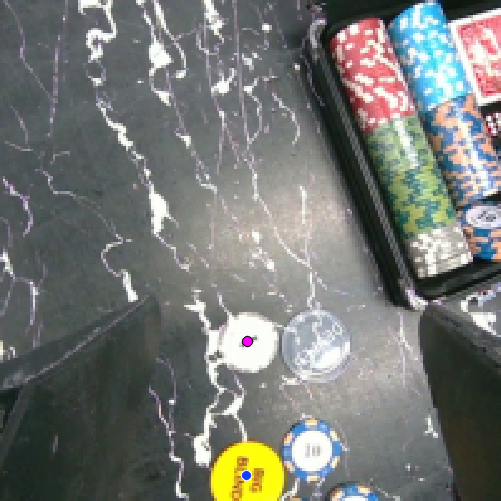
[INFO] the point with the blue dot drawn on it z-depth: 30 centimetres
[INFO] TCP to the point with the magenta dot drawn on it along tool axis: 7 centimetres
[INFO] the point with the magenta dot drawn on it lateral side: left
